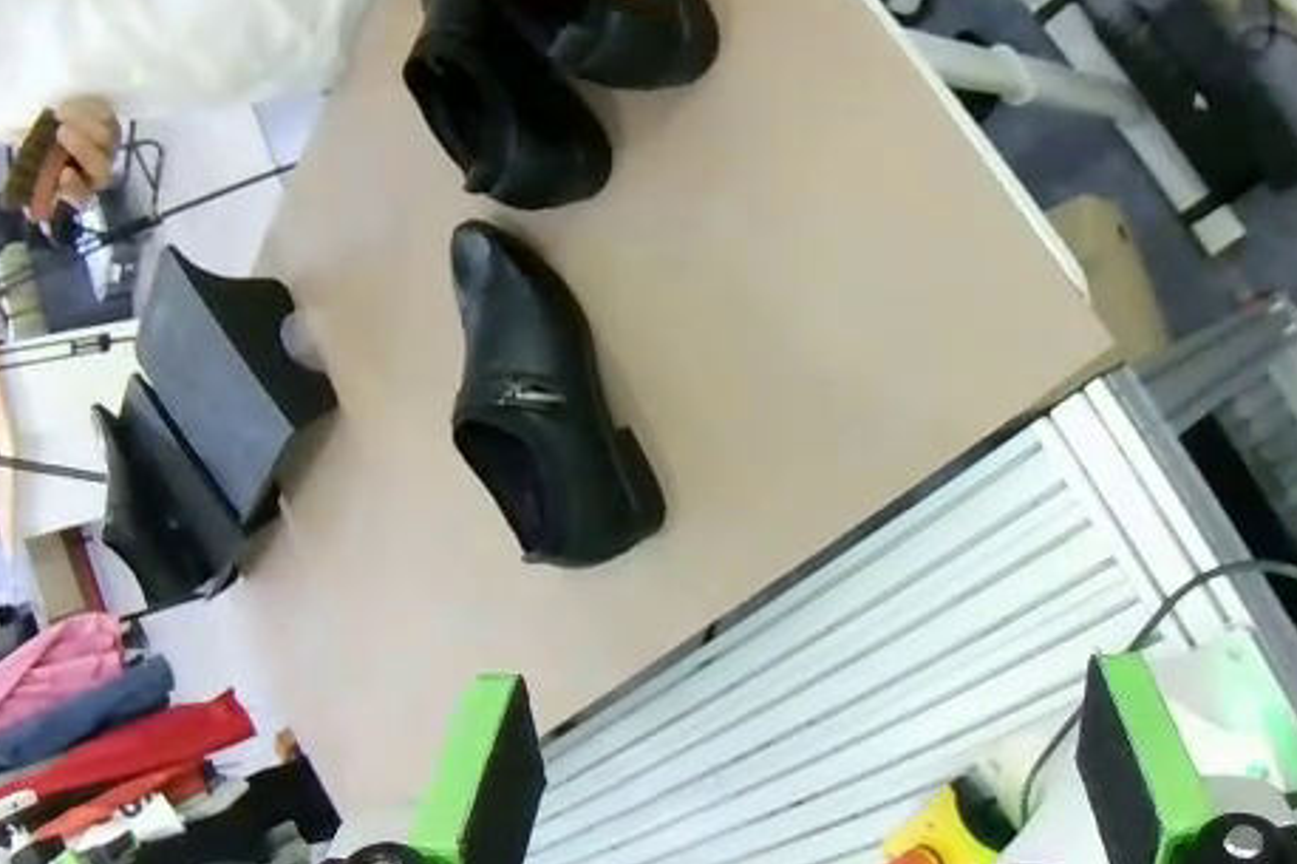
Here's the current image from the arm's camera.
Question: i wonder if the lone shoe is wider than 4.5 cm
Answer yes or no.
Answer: Yes.

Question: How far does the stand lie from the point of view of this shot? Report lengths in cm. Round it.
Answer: Its depth is about 95 cm.

